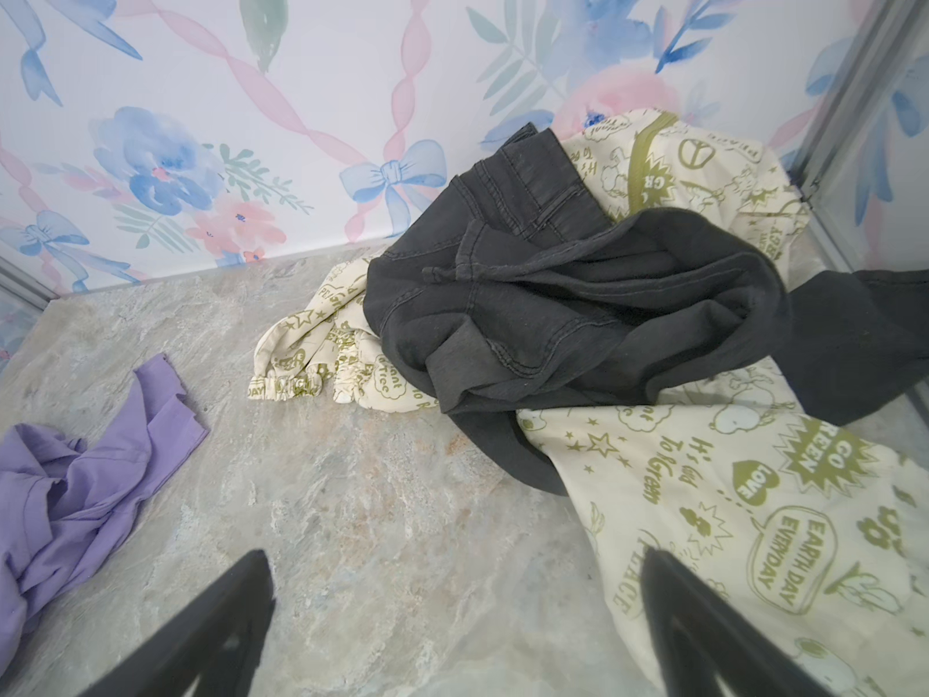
Work out how far left or right the charcoal-black garment at <531, 303> is from the claw. [cm] Answer: 6.2 centimetres to the right
How far must the jaws travel forward to reach the level of the charcoal-black garment at <531, 303> (cm)? Answer: 23.6 centimetres
